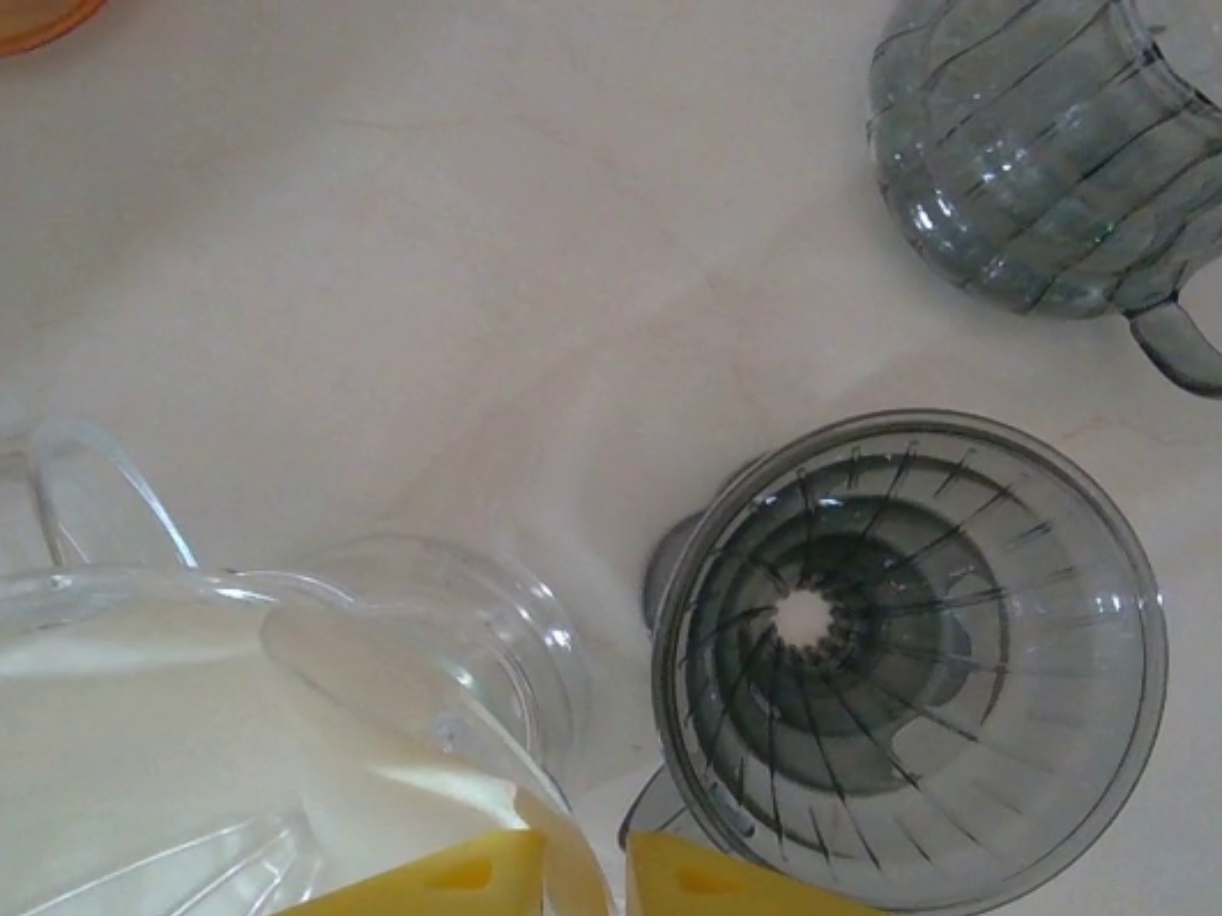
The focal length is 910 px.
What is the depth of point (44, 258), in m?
0.254
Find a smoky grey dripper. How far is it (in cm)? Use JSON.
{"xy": [912, 657], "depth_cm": 23.9}
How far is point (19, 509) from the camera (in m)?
0.257
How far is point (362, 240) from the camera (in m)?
0.255
